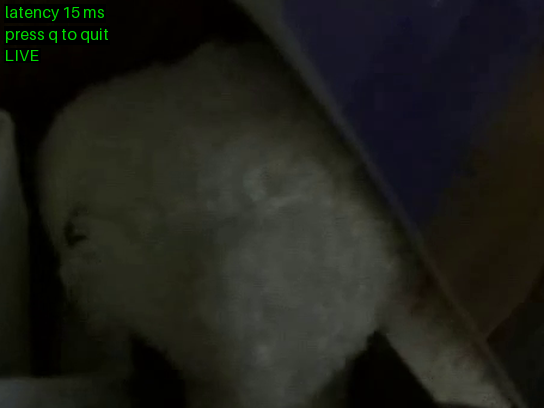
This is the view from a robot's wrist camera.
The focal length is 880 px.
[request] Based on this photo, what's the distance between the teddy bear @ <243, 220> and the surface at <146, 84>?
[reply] About 2.9 cm
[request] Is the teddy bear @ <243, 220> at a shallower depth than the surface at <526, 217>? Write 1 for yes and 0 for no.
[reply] 1
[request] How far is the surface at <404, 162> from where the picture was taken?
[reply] About 15.2 cm
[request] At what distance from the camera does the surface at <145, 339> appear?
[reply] About 14.6 cm
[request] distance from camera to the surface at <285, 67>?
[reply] About 15.1 cm
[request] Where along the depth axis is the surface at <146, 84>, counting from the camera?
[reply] About 14.9 cm
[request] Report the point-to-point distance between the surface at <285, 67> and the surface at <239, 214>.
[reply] About 2.6 cm
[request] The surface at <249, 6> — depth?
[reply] About 13.3 cm
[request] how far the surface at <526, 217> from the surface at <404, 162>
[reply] About 3.9 cm
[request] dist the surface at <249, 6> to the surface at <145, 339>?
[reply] About 5.5 cm
